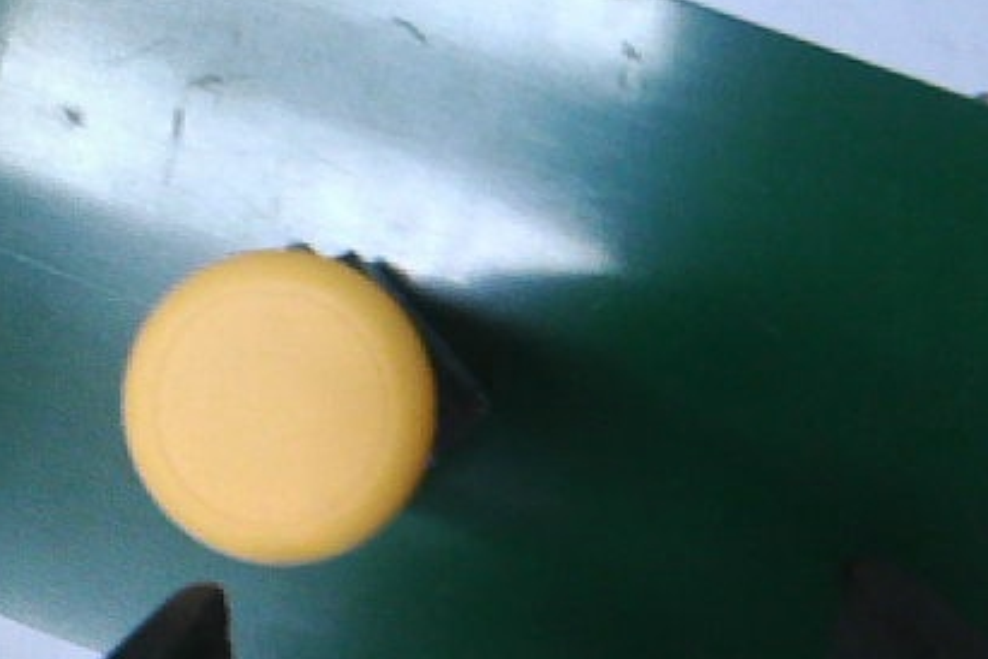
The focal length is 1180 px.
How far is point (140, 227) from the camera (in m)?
0.216
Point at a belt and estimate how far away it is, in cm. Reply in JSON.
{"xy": [772, 398], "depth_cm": 21.4}
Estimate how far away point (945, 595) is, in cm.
21.5
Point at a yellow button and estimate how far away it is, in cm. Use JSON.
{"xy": [280, 407], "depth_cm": 14.2}
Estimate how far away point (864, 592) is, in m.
0.108
